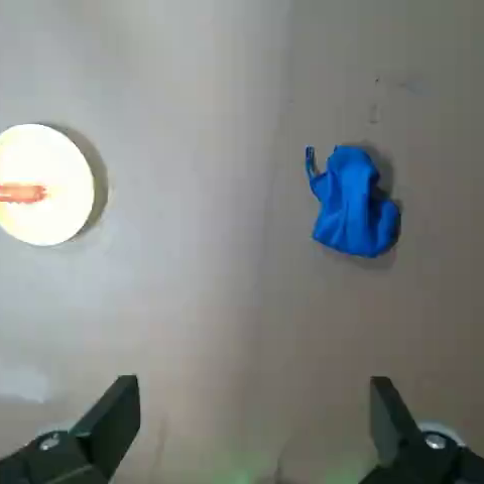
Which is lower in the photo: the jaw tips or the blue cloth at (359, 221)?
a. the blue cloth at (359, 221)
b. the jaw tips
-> b. the jaw tips
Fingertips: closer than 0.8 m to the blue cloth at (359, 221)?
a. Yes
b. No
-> a. Yes
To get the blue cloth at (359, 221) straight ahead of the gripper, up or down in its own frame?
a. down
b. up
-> b. up
